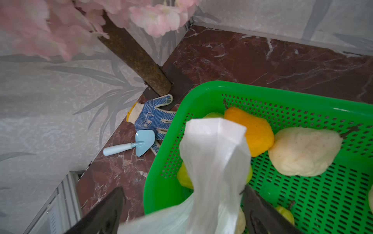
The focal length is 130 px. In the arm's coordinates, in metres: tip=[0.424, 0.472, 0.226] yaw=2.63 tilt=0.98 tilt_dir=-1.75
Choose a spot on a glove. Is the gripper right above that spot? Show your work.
Glove: pixel (151, 118)
Where the gripper would land: (227, 188)
Gap right in the picture ≈ -0.206 m
Gap up in the picture ≈ 0.181 m
Picture right, in the arm's axes = (cos(yaw), sin(yaw)) = (cos(2.63), sin(2.63)) = (-0.872, 0.490)
Picture up, in the arm's axes = (-sin(yaw), cos(yaw)) = (-0.490, -0.872)
Move = gap right × picture right + gap up × picture up = -0.206 × (-0.872, 0.490) + 0.181 × (-0.490, -0.872) = (0.091, -0.259) m
New position = tip + move = (0.424, 0.472) + (0.091, -0.259) = (0.515, 0.213) m
Distance to move = √(0.091² + (-0.259)²) = 0.275 m
Lined up (within 0.02 m)? 0.275 ≥ 0.02, so no
